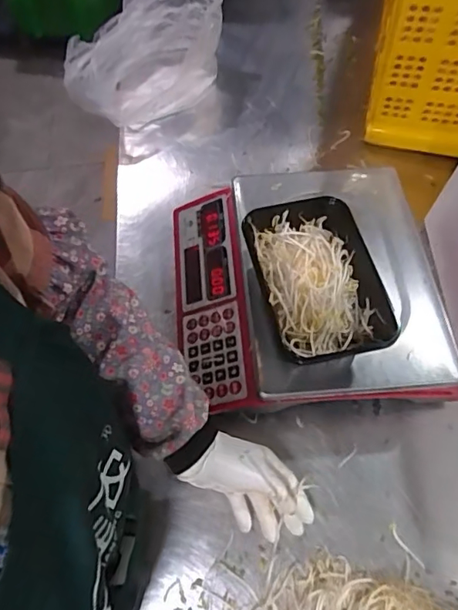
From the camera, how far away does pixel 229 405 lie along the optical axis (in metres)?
0.58

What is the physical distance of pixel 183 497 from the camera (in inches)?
23.76

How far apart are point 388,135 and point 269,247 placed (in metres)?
0.38

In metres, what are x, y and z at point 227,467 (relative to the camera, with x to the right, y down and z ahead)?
(-0.003, 0.148, 0.489)

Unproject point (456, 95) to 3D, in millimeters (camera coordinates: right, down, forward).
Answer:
(330, -306, 728)

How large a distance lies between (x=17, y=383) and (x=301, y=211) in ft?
1.24

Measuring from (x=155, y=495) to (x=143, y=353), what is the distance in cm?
21.7

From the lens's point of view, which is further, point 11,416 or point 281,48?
point 281,48

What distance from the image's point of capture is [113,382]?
45.9 centimetres

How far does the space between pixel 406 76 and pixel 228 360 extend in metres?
0.49

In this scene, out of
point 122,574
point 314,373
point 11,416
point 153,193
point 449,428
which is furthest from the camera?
point 153,193

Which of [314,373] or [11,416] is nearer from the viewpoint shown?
[11,416]

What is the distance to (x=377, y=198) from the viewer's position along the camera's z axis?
26.27 inches

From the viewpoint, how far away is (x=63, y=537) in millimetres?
312

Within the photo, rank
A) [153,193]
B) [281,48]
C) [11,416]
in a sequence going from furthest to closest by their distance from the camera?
1. [281,48]
2. [153,193]
3. [11,416]

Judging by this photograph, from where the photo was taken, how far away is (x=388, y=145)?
82.1 centimetres

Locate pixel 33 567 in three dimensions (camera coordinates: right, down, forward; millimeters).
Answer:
(-106, 141, 287)

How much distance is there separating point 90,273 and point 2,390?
0.17 meters

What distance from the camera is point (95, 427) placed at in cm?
36.4

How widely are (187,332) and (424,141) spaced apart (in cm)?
49.2

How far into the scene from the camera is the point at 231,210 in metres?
0.68

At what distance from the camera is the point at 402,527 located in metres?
0.60

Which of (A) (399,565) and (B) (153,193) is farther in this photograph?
(B) (153,193)
